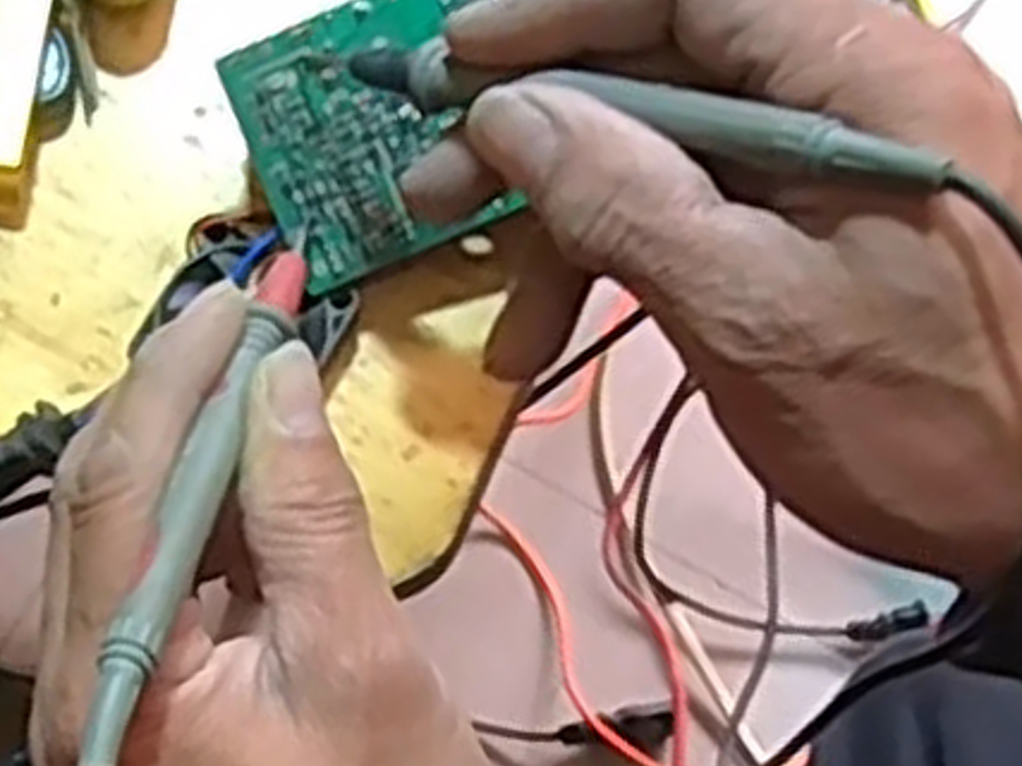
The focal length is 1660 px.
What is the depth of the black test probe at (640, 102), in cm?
30.2
